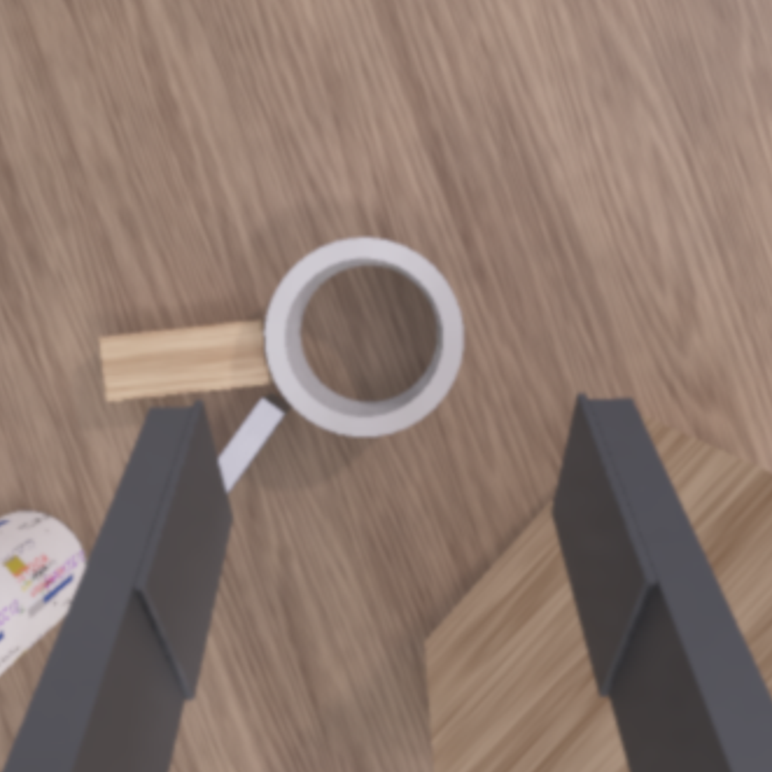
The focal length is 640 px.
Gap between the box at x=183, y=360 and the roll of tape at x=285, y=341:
0.5 cm
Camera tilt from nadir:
7 deg
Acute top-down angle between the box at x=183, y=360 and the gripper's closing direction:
5 deg
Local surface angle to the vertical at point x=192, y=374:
90 deg
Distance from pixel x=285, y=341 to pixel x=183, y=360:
6.1 cm
